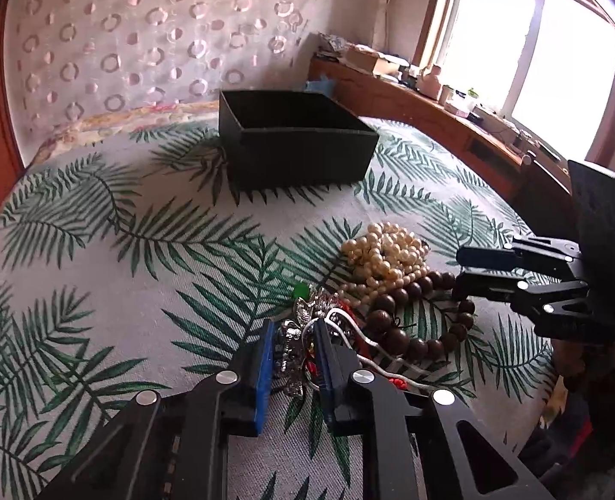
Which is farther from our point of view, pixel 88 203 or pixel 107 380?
pixel 88 203

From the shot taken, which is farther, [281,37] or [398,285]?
[281,37]

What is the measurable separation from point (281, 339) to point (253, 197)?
13.4cm

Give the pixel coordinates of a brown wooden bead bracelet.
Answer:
(419, 312)

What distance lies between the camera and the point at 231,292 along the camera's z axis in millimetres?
150

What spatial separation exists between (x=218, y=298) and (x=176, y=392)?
0.060 metres

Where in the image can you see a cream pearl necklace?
[388, 253]

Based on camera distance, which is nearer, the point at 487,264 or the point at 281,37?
the point at 487,264

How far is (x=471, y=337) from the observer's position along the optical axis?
161mm

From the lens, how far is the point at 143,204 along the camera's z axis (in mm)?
184

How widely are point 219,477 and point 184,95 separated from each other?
7.157 ft

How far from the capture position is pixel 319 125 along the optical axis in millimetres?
299

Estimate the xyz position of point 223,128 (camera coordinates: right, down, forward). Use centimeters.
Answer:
(-8.5, -12.6, 24.3)

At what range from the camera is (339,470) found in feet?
0.305

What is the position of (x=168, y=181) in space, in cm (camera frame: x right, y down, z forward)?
(-12.5, -6.3, 20.9)

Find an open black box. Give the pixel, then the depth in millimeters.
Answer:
(296, 140), 196 millimeters

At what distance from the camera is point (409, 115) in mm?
1341

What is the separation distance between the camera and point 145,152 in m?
0.239

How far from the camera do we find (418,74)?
4.631 feet

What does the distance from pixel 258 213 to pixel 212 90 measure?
2045 mm
